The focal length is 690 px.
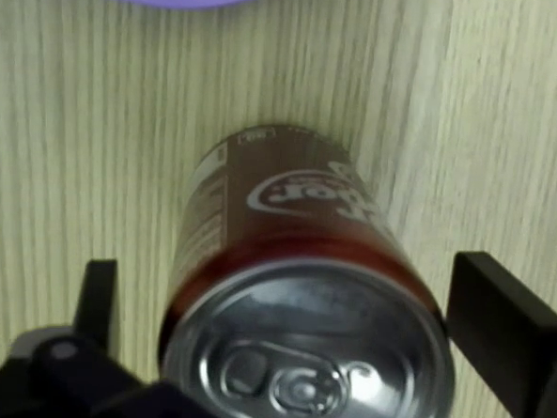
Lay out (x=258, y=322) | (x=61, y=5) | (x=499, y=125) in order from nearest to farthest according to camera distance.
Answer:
(x=258, y=322) → (x=61, y=5) → (x=499, y=125)

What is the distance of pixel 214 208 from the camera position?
16.3 cm

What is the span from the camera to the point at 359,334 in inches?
5.22

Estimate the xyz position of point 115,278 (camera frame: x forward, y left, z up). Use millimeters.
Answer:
(144, 35, -15)

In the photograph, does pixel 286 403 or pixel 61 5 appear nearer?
pixel 286 403

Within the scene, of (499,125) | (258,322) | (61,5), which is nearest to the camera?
(258,322)

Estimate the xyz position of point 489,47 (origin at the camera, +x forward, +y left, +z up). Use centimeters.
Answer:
(21.9, -6.1, 4.8)

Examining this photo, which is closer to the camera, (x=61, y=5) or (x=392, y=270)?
(x=392, y=270)

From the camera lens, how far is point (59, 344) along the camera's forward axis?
11.3cm

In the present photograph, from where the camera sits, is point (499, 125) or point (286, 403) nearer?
point (286, 403)

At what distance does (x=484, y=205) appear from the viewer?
0.236m

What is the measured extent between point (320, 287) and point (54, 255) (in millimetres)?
132

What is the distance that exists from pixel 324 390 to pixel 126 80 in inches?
4.86

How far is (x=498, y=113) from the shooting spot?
226 mm

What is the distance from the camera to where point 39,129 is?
0.709 ft

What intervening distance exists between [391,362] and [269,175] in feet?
0.184

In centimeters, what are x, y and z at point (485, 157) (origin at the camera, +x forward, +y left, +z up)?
(23.0, -6.3, 1.6)

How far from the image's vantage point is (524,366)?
0.457ft

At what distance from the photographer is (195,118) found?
219 mm

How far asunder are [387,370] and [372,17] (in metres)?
0.118

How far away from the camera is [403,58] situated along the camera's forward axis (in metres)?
0.218

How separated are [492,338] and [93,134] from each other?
0.437 feet
